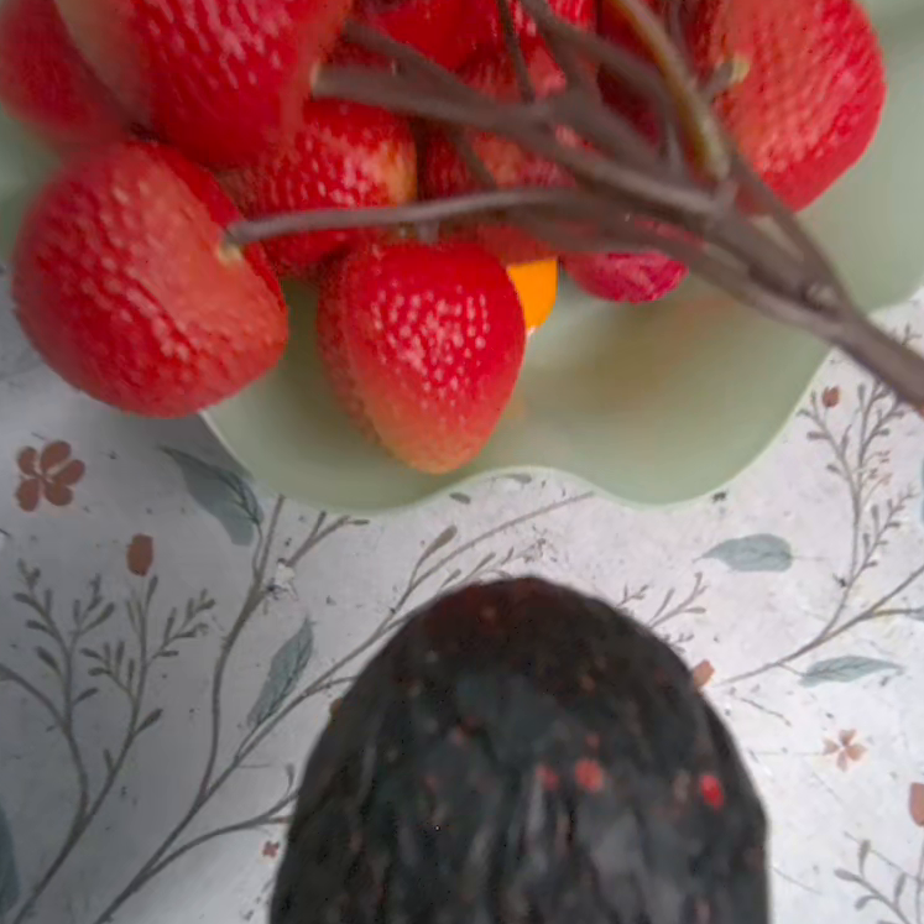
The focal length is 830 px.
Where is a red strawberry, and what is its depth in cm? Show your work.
Position in the image: (154, 314)
Edge pixels: (32, 342), (224, 238)
Apparent size = √((224 − 32)² + (342 − 238)²) = 218 px
Real size ≈ 3.1 cm
Depth = focal length × real size ÷ apparent size = 830 × 3.1 ÷ 218 = 11.8 cm
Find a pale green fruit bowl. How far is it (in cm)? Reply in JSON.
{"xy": [657, 396], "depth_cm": 19.4}
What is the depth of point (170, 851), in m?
0.20
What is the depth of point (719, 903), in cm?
6.9
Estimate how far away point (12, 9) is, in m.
0.14
